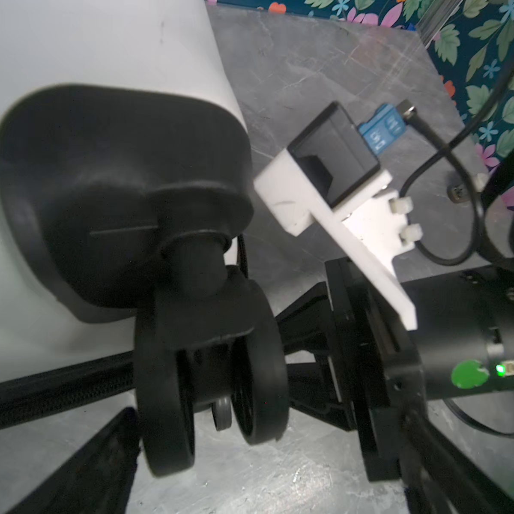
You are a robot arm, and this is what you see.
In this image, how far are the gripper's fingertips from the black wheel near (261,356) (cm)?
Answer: 2.7 cm.
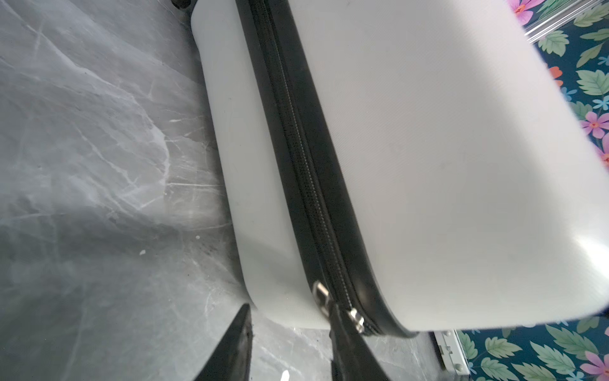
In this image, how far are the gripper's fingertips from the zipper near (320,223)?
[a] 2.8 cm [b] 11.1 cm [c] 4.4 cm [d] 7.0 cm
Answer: c
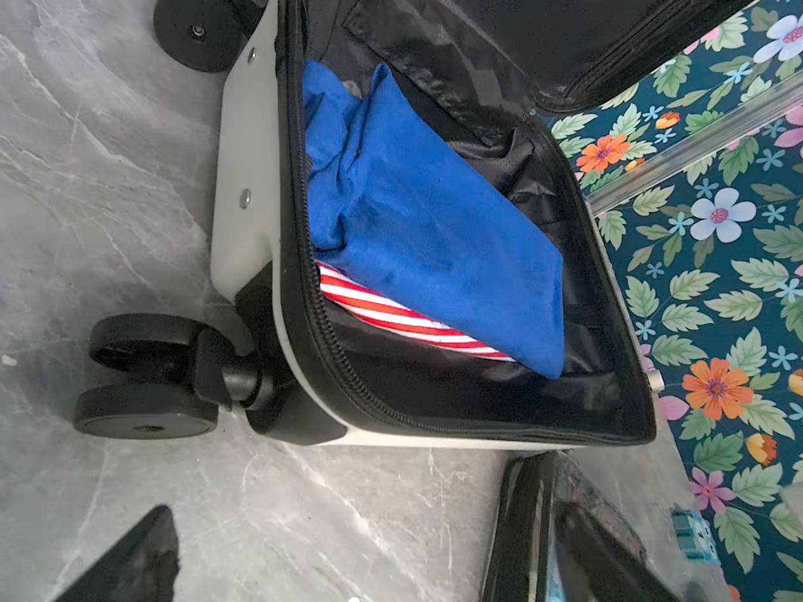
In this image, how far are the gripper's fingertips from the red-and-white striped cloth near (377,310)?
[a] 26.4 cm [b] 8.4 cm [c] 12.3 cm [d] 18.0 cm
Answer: d
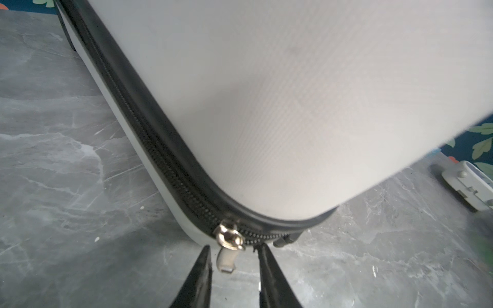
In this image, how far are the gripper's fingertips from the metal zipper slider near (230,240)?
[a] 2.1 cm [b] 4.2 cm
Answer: a
